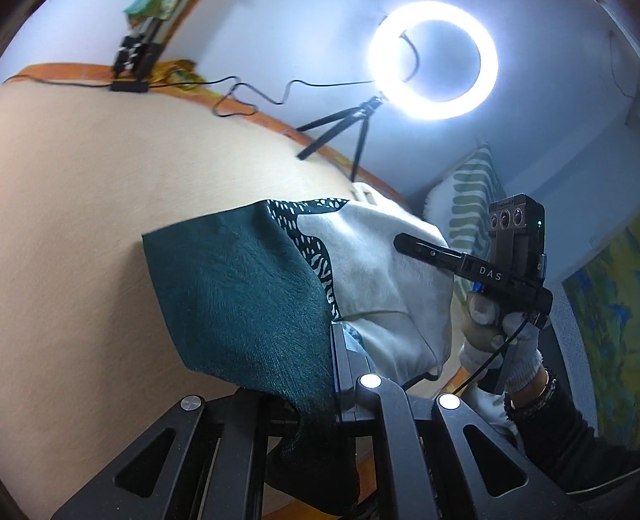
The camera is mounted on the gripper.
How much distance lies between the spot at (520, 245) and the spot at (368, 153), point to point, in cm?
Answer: 56.5 cm
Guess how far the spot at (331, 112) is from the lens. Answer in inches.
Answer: 20.0 in
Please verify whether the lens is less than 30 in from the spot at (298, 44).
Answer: Yes
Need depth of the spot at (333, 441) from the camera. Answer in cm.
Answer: 7.6 cm
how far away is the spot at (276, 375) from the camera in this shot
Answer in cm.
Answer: 8.1 cm
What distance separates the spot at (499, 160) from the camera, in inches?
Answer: 32.1 in
